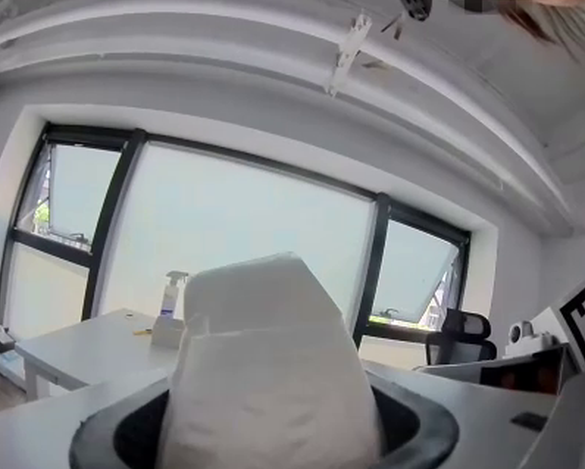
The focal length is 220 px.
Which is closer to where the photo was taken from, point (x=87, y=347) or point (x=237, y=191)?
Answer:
point (x=87, y=347)
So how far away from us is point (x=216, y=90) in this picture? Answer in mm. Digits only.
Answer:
1031
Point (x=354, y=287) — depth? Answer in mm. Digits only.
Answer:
1382
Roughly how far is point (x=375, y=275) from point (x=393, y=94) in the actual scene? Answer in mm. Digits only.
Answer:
984
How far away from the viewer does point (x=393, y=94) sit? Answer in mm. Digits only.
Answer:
889
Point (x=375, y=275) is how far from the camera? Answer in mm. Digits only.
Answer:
1326
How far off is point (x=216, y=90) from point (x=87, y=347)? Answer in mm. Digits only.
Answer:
1251
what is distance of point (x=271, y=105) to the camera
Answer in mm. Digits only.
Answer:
1075
